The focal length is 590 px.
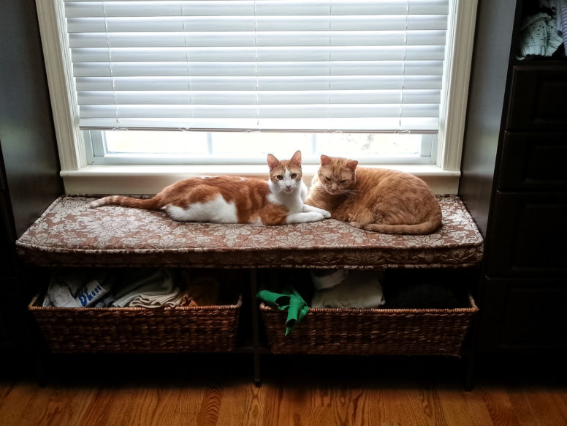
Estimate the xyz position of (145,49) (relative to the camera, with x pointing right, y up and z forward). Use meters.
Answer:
(-0.48, 0.56, 2.08)

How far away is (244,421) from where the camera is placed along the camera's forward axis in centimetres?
187

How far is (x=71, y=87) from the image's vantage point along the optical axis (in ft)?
6.95

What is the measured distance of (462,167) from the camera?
2.10 metres

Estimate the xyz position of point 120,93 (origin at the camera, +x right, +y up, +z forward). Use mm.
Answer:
(-579, 423, 2132)

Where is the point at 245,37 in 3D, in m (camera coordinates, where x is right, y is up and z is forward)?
(-0.13, 0.59, 2.03)

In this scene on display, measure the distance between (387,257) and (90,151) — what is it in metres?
1.20

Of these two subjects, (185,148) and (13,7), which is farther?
(185,148)

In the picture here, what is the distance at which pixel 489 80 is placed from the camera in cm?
177

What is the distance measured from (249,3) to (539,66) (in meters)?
0.95

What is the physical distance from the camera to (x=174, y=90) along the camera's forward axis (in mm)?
2105

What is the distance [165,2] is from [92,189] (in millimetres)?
712

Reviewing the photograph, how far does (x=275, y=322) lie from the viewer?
1.85 meters

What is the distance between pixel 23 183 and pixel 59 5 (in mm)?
613

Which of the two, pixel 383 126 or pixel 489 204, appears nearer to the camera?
pixel 489 204

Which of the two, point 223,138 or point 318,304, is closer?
point 318,304

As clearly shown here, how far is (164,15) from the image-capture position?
2.00m

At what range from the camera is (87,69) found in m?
2.10

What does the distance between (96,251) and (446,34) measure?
1340 millimetres

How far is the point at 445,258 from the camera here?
1.79m

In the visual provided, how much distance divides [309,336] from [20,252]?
0.93 metres
